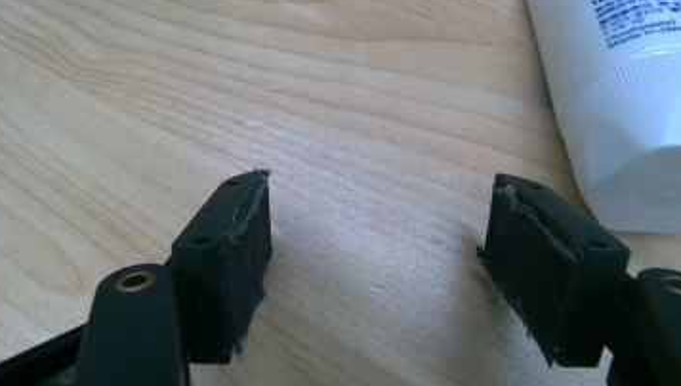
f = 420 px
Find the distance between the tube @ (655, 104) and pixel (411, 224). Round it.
approx. 6 cm
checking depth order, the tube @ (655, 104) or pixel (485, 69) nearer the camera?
the tube @ (655, 104)
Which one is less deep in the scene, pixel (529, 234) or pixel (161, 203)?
pixel (529, 234)
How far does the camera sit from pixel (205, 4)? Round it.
approx. 16 cm
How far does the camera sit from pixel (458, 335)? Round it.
approx. 10 cm
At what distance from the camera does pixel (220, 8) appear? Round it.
approx. 15 cm
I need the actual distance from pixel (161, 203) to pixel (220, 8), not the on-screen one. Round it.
approx. 8 cm
